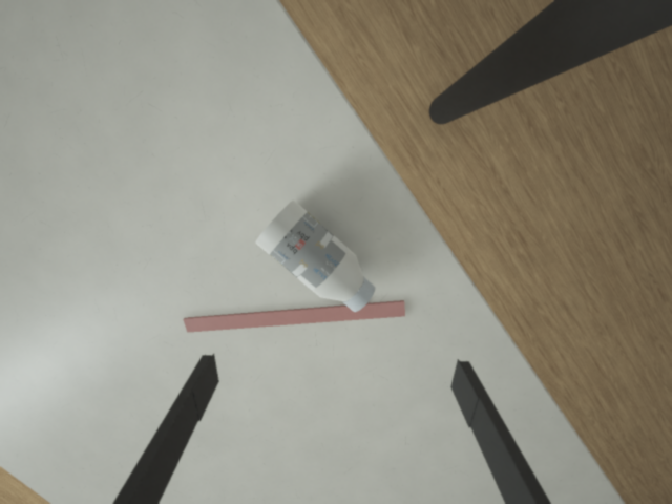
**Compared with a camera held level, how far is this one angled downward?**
72°

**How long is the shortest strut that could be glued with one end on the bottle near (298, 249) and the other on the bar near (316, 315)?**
1.5 centimeters

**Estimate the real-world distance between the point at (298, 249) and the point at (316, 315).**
9.6 centimeters

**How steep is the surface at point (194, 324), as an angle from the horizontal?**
0°

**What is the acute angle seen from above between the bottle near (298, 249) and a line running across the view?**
42°

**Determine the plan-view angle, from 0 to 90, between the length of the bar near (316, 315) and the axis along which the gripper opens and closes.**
9°

